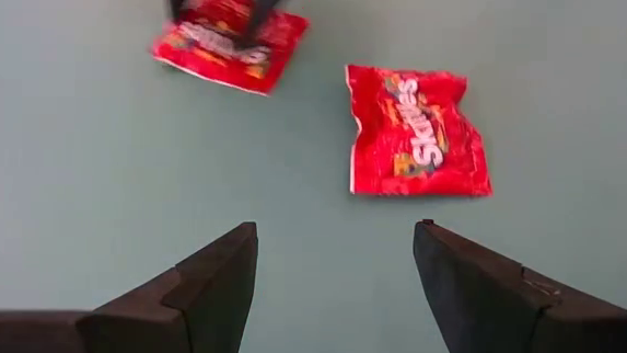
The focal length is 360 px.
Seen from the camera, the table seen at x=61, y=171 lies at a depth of 0.173 m.
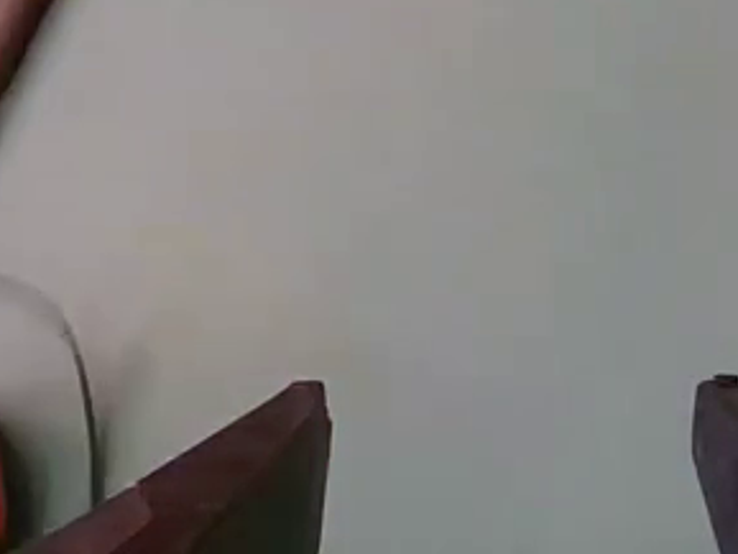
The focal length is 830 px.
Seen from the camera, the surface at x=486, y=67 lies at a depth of 0.347 m.
